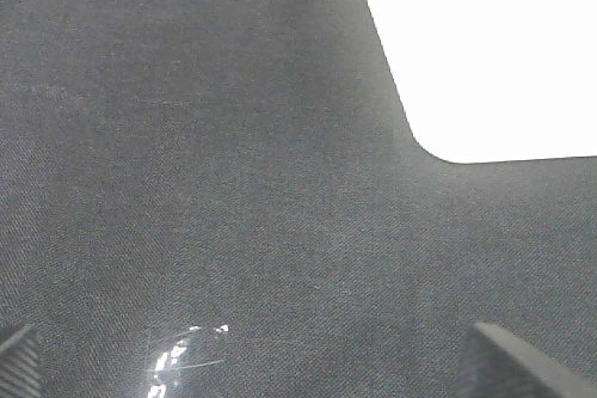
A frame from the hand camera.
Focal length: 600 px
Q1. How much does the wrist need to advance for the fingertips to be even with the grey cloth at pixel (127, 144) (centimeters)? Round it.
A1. 31

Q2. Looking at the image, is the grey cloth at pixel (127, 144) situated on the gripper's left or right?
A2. left

